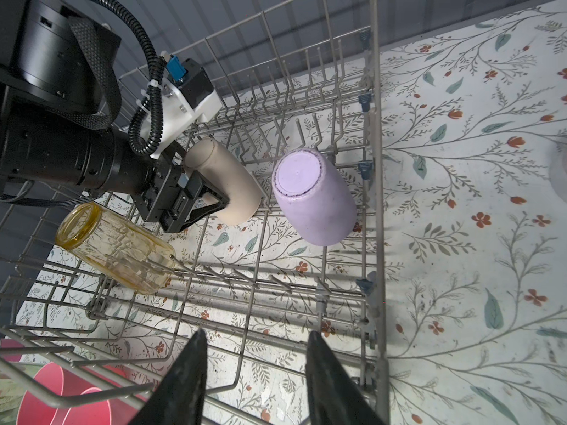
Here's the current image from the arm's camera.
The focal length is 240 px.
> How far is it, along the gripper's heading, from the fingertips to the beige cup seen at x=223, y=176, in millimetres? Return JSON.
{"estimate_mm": 220}
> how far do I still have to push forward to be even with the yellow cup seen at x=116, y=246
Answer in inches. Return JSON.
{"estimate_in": 7.6}
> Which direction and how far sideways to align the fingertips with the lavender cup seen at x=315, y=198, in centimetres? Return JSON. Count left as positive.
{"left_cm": -5.4}
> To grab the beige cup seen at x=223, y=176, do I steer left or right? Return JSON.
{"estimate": "left"}
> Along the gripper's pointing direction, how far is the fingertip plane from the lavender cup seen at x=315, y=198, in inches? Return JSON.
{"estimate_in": 5.1}
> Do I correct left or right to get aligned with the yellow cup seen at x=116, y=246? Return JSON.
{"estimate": "left"}
